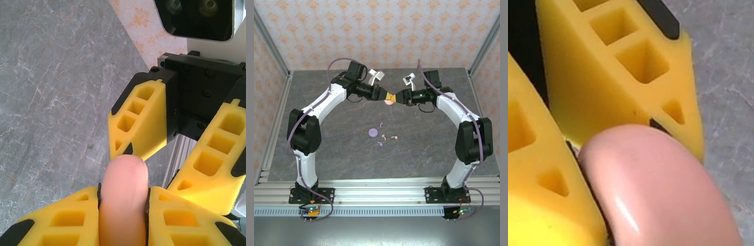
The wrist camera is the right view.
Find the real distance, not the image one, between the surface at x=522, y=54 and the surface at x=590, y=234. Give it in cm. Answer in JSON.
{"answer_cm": 7.5}

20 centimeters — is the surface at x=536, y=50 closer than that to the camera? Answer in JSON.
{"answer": true}

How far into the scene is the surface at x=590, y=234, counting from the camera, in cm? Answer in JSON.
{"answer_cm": 8.6}

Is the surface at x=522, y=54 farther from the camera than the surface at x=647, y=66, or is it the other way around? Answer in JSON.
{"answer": "surface at x=522, y=54"}

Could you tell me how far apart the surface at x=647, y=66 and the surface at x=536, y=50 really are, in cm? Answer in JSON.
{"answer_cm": 3.5}

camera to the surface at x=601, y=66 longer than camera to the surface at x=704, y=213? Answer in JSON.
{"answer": true}

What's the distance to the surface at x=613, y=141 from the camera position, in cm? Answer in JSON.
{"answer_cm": 9.1}

